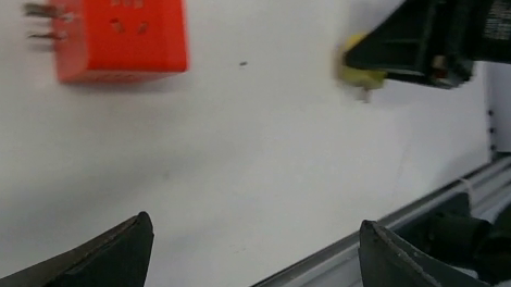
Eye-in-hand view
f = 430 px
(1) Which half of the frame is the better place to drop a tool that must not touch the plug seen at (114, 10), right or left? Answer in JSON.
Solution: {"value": "right"}
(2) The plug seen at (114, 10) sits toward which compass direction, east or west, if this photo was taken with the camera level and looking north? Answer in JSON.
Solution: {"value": "west"}
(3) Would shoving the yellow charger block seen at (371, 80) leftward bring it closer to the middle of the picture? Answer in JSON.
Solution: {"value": "yes"}
